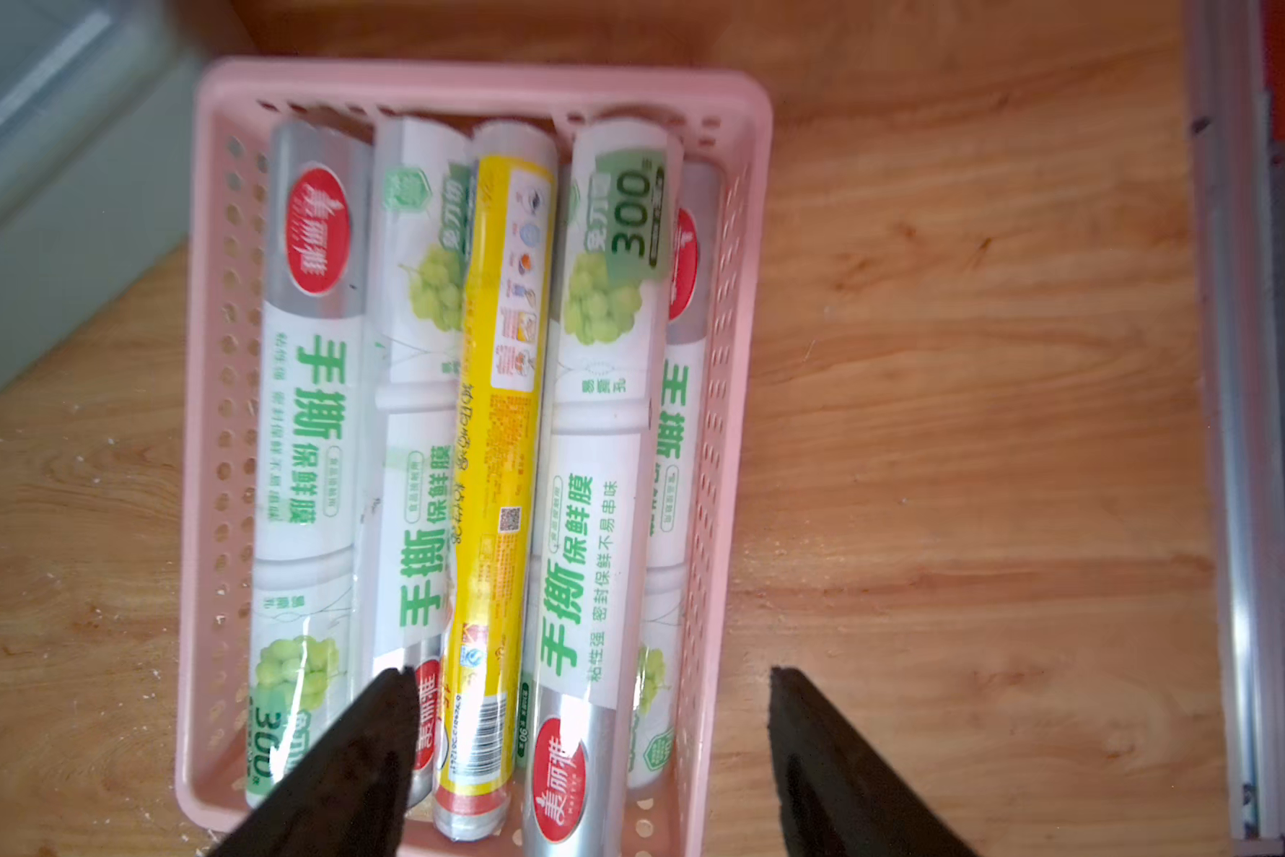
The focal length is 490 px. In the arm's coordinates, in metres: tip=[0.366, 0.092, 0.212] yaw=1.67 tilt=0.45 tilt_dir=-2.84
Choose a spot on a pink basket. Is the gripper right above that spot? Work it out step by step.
Pink basket: pixel (714, 106)
Spot straight below the gripper: (631, 542)
Offset right in the image ≈ 0.032 m
Offset up in the image ≈ 0.173 m
Image right, in the arm's axes = (cos(yaw), sin(yaw)) = (cos(1.67), sin(1.67)) = (-0.099, 0.995)
Image up, in the arm's axes = (-sin(yaw), cos(yaw)) = (-0.995, -0.099)
Move = offset right · image right + offset up · image up = 0.032 · (-0.099, 0.995) + 0.173 · (-0.995, -0.099) = (-0.175, 0.015) m
Goal = tip + move = (0.366, 0.092) + (-0.175, 0.015) = (0.191, 0.107) m
Length of the move = √((-0.175)² + 0.015²) = 0.176 m
Lined up (within 0.02 m)? 0.176 ≥ 0.02, so no
